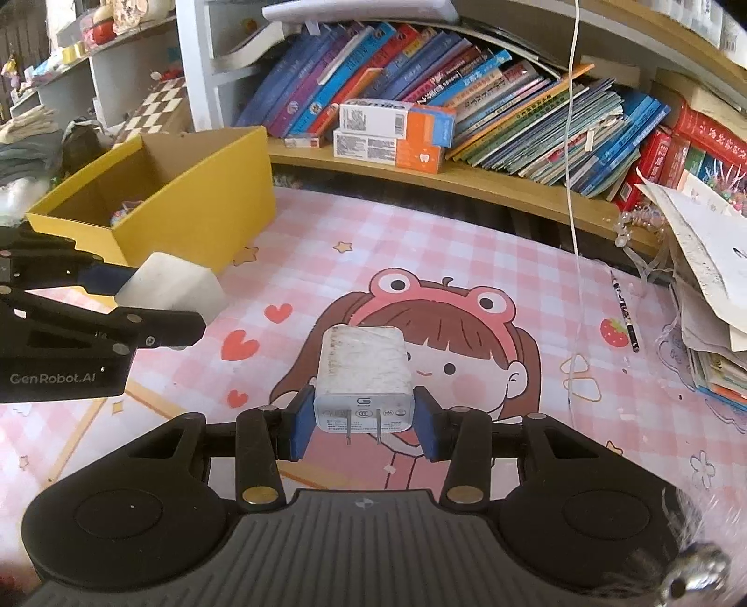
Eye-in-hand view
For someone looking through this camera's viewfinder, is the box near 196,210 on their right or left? left
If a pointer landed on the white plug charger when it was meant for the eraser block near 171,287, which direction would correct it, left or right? left
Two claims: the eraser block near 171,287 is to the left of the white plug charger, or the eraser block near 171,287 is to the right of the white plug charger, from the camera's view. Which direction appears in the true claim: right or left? left
